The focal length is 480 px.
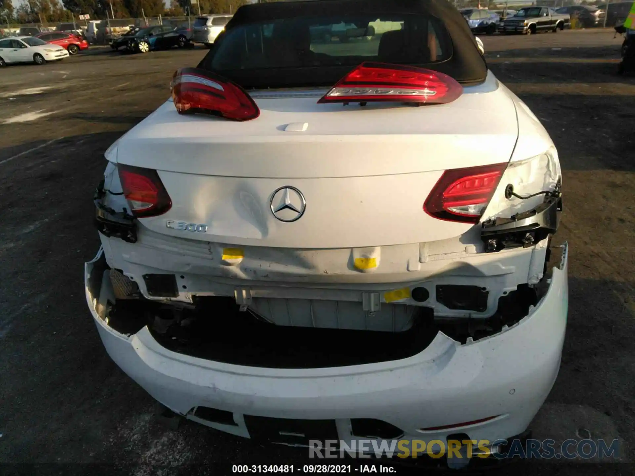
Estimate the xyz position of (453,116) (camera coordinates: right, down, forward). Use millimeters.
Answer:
(501, -446, 1784)

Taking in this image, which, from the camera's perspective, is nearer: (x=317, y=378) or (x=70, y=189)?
(x=317, y=378)

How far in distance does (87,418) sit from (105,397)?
0.15 m

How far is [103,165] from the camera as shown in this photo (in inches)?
255

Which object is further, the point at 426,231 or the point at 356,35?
the point at 356,35

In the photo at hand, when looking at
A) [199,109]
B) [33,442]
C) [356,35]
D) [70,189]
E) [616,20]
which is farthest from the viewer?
[616,20]

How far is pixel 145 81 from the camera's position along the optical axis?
1418 cm

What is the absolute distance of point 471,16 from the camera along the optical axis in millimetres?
29391

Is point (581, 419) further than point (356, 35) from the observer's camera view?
No

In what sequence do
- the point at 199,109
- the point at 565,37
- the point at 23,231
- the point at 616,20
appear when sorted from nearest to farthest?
the point at 199,109, the point at 23,231, the point at 565,37, the point at 616,20

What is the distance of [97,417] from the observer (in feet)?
7.98

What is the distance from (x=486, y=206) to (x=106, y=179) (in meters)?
1.62

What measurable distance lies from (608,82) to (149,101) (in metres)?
10.0

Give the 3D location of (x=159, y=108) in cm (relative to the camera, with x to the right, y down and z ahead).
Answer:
(-78, -64, 239)

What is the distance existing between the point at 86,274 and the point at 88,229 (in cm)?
267

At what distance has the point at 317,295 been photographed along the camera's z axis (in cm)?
184

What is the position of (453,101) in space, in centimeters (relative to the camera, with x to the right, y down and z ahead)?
(54, -55, 194)

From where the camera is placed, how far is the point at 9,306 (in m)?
3.43

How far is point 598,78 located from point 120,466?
1229cm

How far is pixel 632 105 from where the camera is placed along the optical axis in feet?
27.1

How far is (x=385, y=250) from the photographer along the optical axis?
5.42ft

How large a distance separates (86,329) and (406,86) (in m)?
2.50

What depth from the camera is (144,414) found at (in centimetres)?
245
